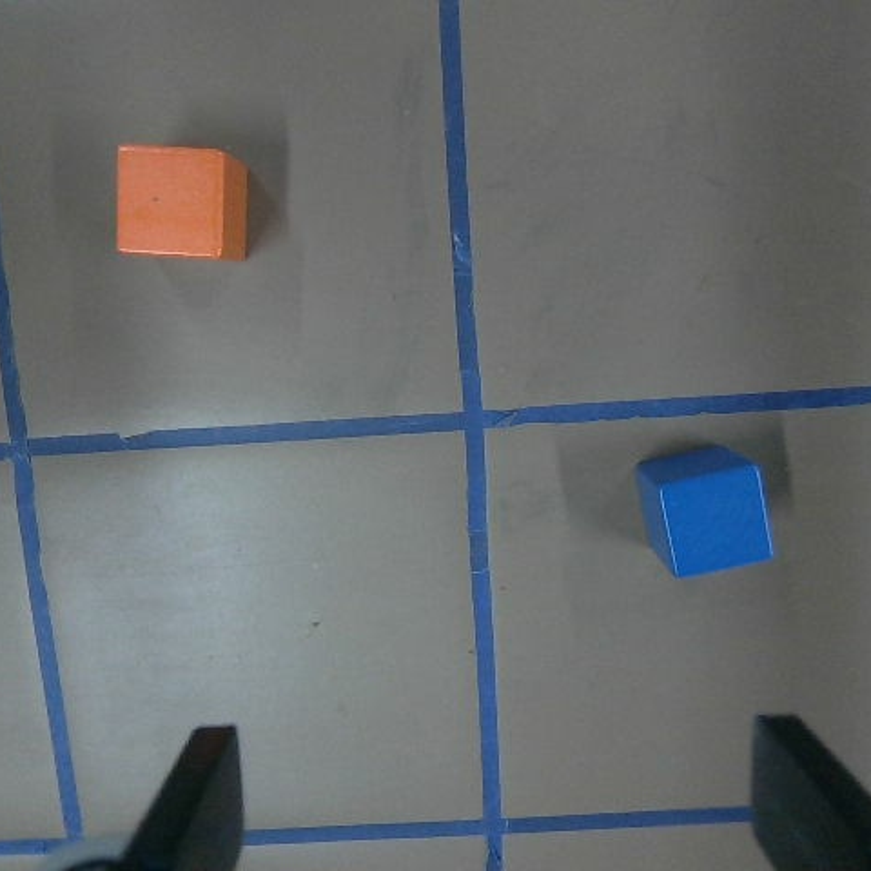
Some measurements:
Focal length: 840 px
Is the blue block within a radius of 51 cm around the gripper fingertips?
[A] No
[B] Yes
[B] Yes
